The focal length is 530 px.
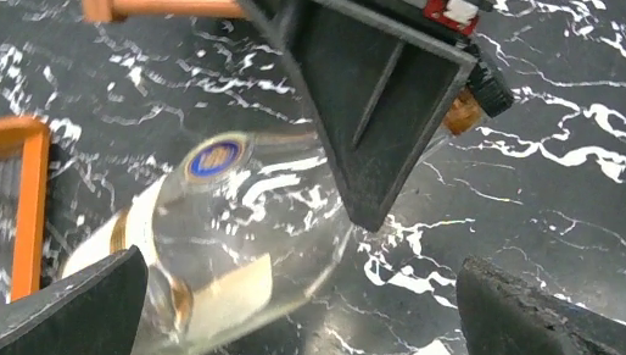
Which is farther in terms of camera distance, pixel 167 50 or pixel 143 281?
pixel 167 50

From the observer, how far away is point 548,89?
0.44 m

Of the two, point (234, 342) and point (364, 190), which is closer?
point (364, 190)

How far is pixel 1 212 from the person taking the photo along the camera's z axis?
445mm

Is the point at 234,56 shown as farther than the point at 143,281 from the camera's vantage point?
Yes

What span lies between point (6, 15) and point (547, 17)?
543 millimetres

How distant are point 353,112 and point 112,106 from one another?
0.36 m

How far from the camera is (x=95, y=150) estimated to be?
0.47 m

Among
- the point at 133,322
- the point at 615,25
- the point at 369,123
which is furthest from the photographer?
the point at 615,25

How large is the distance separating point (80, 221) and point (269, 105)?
188 mm

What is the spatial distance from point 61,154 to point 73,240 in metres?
0.09

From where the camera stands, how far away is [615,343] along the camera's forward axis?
3.22 inches

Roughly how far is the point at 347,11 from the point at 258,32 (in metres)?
0.35

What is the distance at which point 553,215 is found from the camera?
393 mm

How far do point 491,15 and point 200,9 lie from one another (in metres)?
0.29

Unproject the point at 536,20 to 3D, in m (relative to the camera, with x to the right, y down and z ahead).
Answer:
(0.199, -0.140, 0.477)

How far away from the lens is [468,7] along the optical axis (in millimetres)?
174

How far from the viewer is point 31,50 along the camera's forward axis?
53.2cm

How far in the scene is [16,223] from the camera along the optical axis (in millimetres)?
438

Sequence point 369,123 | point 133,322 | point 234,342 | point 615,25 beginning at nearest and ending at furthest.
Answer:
1. point 133,322
2. point 369,123
3. point 234,342
4. point 615,25

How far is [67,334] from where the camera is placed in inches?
4.01

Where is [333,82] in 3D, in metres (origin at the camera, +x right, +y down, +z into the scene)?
(0.007, -0.034, 0.191)

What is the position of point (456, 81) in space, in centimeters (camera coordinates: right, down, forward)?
(4.6, -3.1, 17.2)
